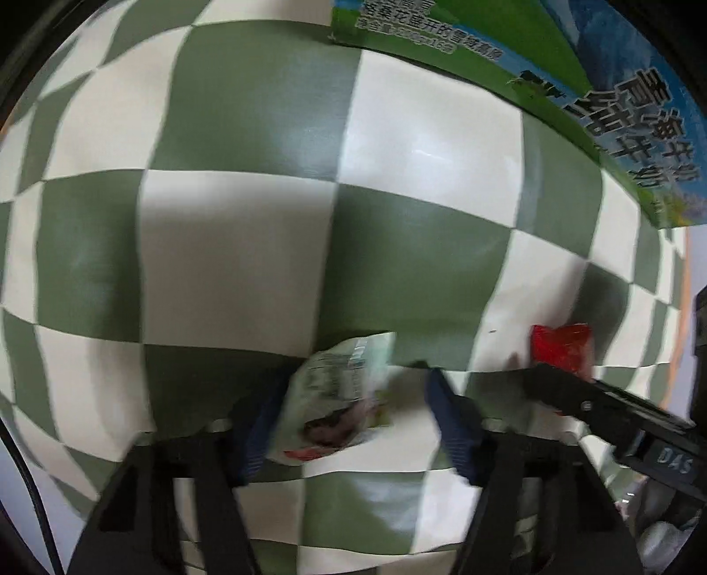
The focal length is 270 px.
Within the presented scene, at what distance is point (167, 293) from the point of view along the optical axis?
9.6cm

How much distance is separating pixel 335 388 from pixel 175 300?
77 mm

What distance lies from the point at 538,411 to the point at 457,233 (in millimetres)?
131

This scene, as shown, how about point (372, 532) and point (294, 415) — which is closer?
point (294, 415)

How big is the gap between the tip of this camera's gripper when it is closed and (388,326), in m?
0.031

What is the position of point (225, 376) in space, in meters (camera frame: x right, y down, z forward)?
(-0.058, 0.034, 0.107)

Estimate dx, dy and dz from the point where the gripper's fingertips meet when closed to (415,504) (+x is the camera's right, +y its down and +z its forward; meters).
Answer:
(0.039, 0.098, 0.005)

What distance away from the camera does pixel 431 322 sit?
119mm

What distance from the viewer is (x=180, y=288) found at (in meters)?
0.097

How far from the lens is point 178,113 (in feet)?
0.256

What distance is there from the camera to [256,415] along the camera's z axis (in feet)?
0.229

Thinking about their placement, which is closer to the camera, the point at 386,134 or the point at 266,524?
the point at 386,134

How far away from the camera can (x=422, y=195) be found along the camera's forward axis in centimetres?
10.4

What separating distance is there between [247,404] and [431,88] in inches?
5.66

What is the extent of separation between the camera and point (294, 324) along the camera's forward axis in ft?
0.357

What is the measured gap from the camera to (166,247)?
9.2cm

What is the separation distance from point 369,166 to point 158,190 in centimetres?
9.0

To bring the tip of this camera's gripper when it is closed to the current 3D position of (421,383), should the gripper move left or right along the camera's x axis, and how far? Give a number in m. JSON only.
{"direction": "right", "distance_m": 0.032}

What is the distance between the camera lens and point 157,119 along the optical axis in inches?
3.01

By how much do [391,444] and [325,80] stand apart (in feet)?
0.576

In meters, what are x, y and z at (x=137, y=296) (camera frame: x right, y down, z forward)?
(-0.098, -0.002, 0.092)

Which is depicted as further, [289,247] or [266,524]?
[266,524]

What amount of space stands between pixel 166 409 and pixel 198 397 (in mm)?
23

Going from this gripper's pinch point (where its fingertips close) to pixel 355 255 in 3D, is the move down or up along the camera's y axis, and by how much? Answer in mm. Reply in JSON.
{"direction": "up", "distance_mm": 52}

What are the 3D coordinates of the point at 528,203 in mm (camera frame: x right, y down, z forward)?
(87, -48, 110)
